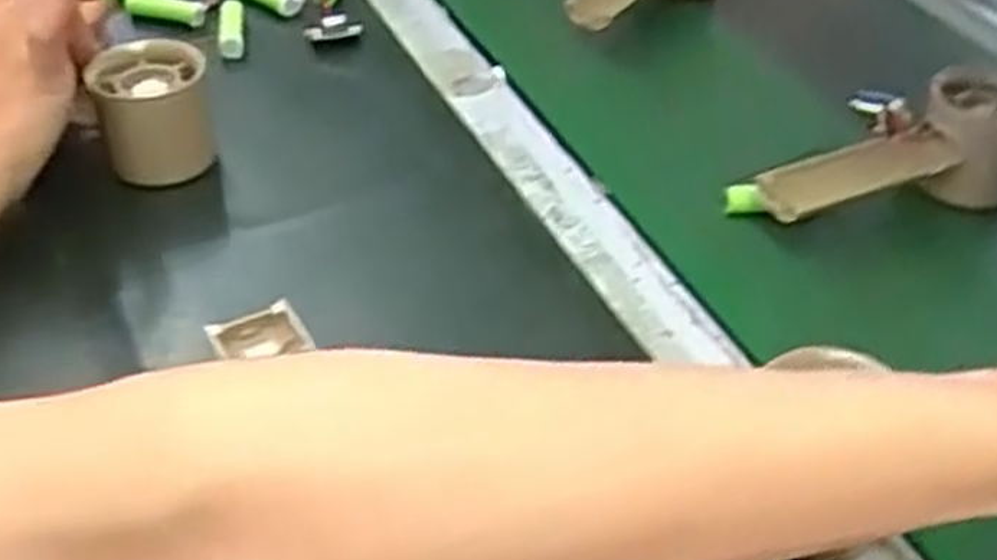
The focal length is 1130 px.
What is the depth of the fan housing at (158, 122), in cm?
58.1
